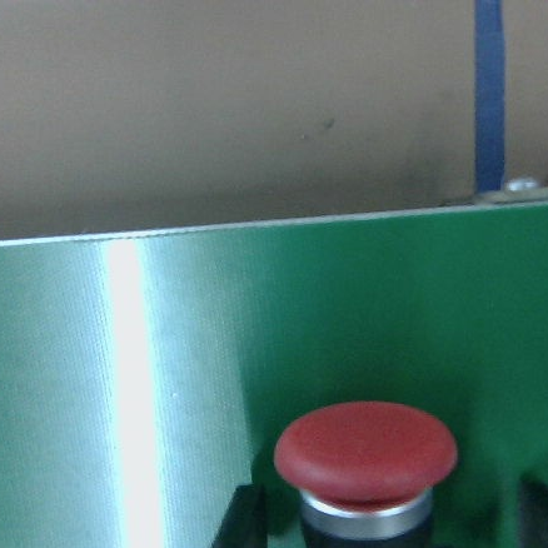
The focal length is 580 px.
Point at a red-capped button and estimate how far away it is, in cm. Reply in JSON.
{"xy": [364, 456], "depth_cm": 12.5}
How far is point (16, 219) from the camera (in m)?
0.214
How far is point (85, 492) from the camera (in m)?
0.153
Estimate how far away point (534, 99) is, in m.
0.198
